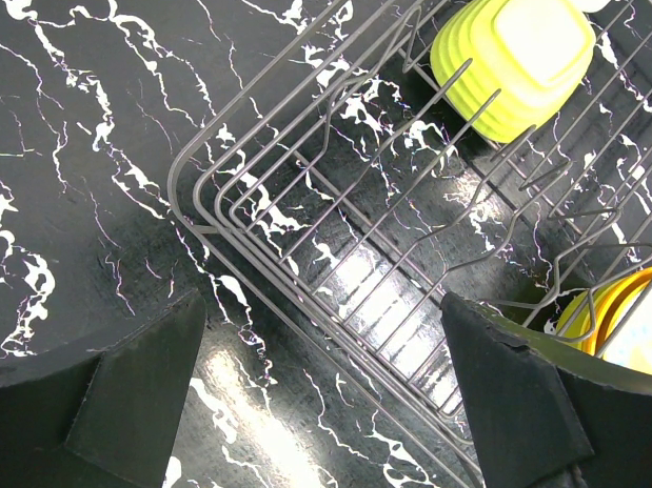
Operator: Determine whether the spot at [35, 453] or the spot at [131, 141] is closer to the camera.
Robot: Between the spot at [35, 453] and the spot at [131, 141], the one more in the foreground is the spot at [35, 453].
Operator: Could you check if the spot at [159, 36] is closer to the camera than 10 centimeters? (Y/N)
Robot: N
Operator: Now determine: the spot at [603, 103] or the spot at [147, 306], which is farther from the camera?
Robot: Checking the spot at [603, 103] against the spot at [147, 306], the farther from the camera turns out to be the spot at [603, 103].
Operator: How far into the scene is the spot at [11, 327], counting from the camera, in cm?
Robot: From the viewpoint of this photo, the spot at [11, 327] is 26.4 centimeters away.
Operator: distance camera the spot at [82, 440]
Give it in cm.
Robot: Judging by eye, the spot at [82, 440] is 7.5 centimeters from the camera.
Operator: If I drew a straight line from the spot at [11, 327] to the spot at [131, 141], how long would it be, in cm?
Robot: The Euclidean distance from the spot at [11, 327] to the spot at [131, 141] measures 14.4 centimeters.
